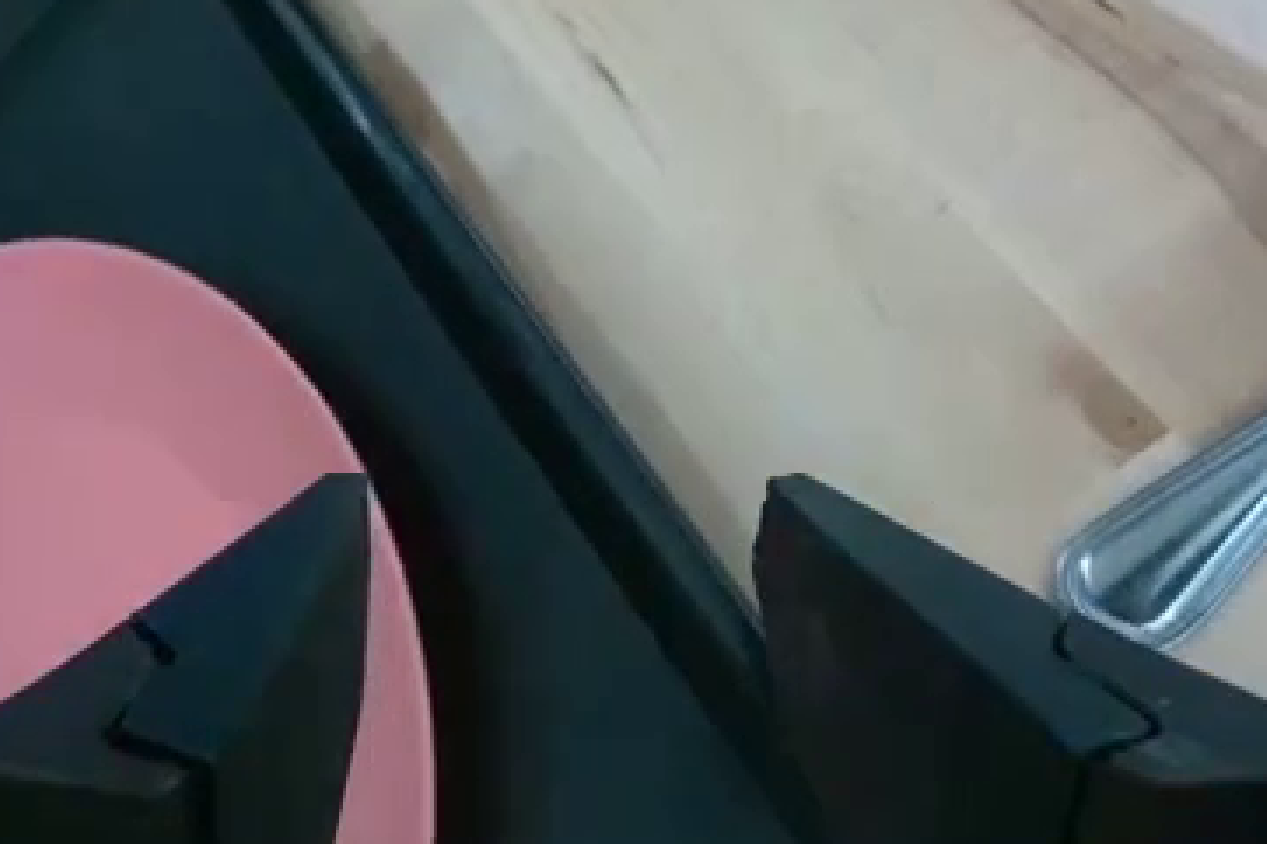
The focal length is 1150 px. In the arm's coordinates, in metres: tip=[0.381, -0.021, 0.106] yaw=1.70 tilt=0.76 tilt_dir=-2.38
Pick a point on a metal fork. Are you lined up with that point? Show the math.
Metal fork: at (1153, 569)
Spot straight below the gripper: (848, 574)
Offset right in the image ≈ 0.048 m
Offset up in the image ≈ 0.000 m
Image right, in the arm's axes = (cos(yaw), sin(yaw)) = (cos(1.70), sin(1.70)) = (-0.129, 0.992)
Image up, in the arm's axes = (-sin(yaw), cos(yaw)) = (-0.992, -0.129)
Move = offset right · image right + offset up · image up = 0.048 · (-0.129, 0.992) + 0.000 · (-0.992, -0.129) = (-0.006, 0.048) m
Goal = tip + move = (0.381, -0.021) + (-0.006, 0.048) = (0.375, 0.027) m
Length of the move = √((-0.006)² + 0.048²) = 0.048 m
Lined up (within 0.02 m)? 0.048 ≥ 0.02, so no
